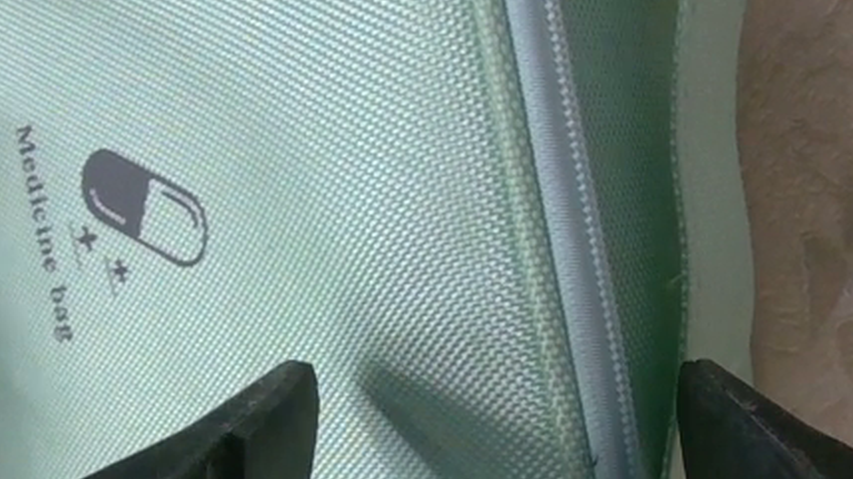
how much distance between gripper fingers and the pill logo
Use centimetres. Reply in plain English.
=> The gap is 9.2 centimetres.
